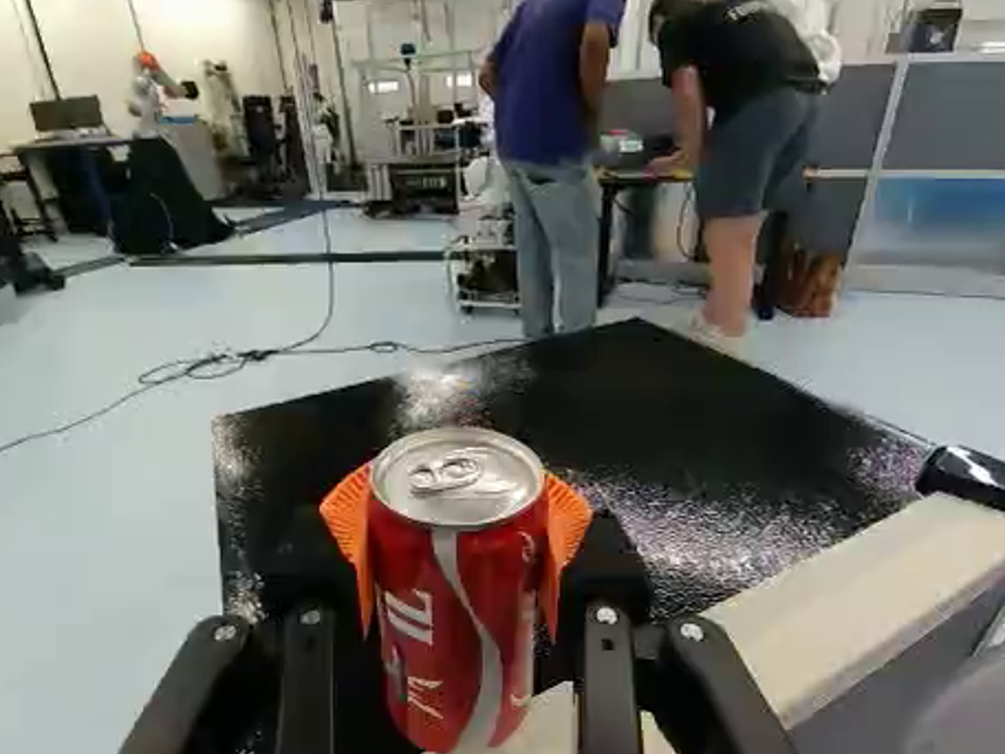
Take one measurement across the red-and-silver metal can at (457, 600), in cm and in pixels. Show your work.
Real span ≈ 11.2 cm
Opposite edges: (457, 428), (457, 748)
Apparent span = 748 - 428 = 320 px
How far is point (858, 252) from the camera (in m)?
3.058
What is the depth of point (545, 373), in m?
0.507
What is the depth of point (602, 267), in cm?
315.4
